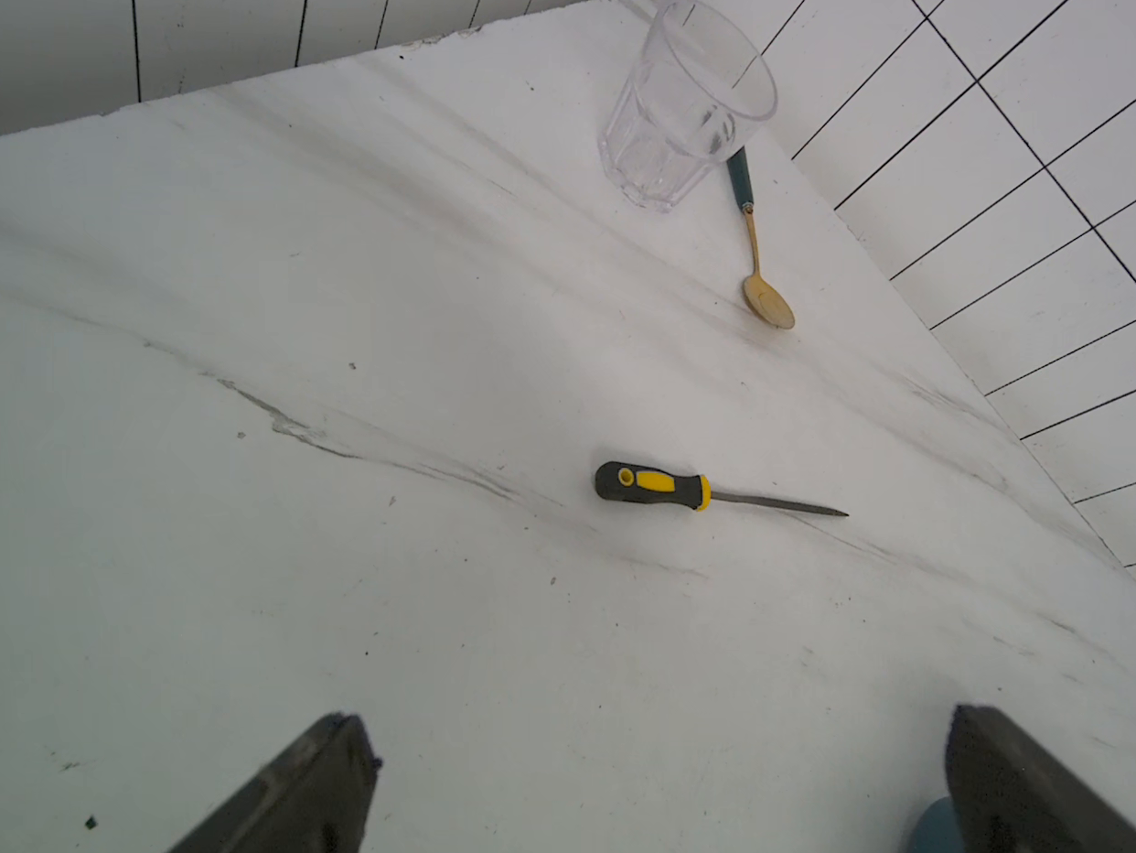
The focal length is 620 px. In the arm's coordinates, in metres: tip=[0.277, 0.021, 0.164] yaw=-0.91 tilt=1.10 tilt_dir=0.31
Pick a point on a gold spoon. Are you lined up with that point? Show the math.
Gold spoon: pixel (766, 301)
Spot straight below the gripper: (385, 751)
Offset right in the picture ≈ 0.193 m
Offset up in the picture ≈ 0.242 m
Picture right, in the arm's axes = (cos(yaw), sin(yaw)) = (cos(-0.91), sin(-0.91)) = (0.614, -0.790)
Picture up, in the arm's axes = (-sin(yaw), cos(yaw)) = (0.790, 0.614)
Move = offset right · picture right + offset up · picture up = 0.193 · (0.614, -0.790) + 0.242 · (0.790, 0.614) = (0.310, -0.004) m
Goal = tip + move = (0.277, 0.021) + (0.310, -0.004) = (0.587, 0.017) m
Length of the move = √(0.310² + (-0.004)²) = 0.310 m
Lined up (within 0.02 m)? 0.310 ≥ 0.02, so no
